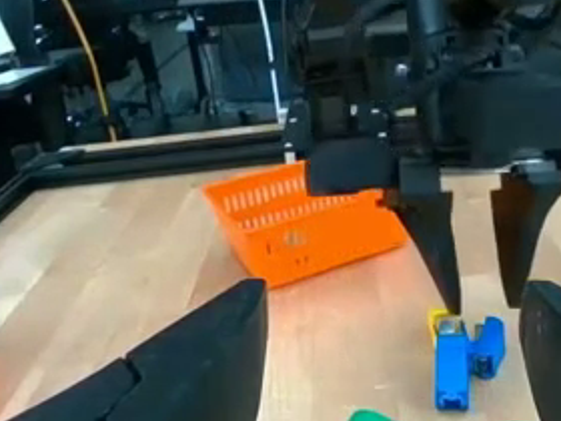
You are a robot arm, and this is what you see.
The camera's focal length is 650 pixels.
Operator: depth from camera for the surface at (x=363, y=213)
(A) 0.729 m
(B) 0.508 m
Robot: (B)
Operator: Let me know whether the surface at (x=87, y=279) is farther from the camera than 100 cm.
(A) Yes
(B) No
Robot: (B)
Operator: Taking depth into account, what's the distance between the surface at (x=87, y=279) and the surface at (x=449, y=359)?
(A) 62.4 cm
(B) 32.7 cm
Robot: (B)
